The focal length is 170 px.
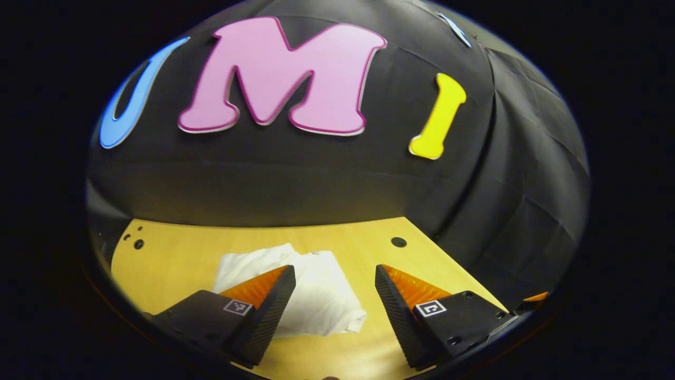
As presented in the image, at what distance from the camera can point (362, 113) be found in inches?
11.26

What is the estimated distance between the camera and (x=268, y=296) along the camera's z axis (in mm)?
87

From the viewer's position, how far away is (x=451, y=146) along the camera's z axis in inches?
16.54

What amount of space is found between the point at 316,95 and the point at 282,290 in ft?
0.990

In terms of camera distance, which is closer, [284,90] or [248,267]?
[284,90]

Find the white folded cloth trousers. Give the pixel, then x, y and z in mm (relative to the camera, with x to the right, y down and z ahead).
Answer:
[311,295], at (-53, 228, 277)

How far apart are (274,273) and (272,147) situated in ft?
0.790

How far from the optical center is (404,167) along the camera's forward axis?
41.9cm

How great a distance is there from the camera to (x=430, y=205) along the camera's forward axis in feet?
1.963

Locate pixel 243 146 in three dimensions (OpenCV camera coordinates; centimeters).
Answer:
(-16.9, -9.7, 25.8)

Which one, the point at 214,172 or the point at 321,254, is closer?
the point at 214,172

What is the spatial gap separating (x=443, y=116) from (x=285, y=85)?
0.383 meters

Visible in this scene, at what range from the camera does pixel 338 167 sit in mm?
359

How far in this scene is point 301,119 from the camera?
25.9cm

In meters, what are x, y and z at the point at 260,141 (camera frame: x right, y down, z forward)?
(-0.137, -0.106, 0.263)

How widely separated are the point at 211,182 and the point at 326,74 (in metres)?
0.322

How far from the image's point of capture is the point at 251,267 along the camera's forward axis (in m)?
0.322

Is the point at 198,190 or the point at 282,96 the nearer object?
the point at 282,96
